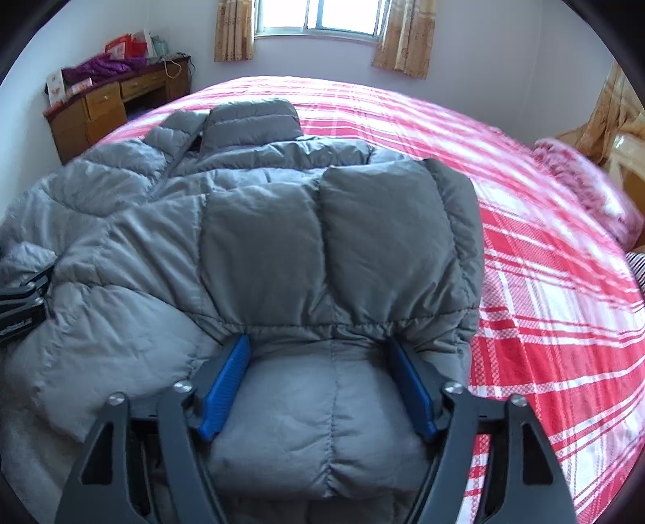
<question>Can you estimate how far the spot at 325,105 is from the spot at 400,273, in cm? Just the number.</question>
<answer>47.3</answer>
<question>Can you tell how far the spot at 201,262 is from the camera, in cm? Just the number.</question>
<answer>11.5</answer>
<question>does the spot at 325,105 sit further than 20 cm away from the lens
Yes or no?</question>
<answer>yes</answer>
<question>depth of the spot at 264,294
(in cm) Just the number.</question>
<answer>11.1</answer>
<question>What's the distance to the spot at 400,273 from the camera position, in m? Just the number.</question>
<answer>0.104</answer>
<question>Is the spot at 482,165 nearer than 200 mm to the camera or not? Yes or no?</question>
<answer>no</answer>
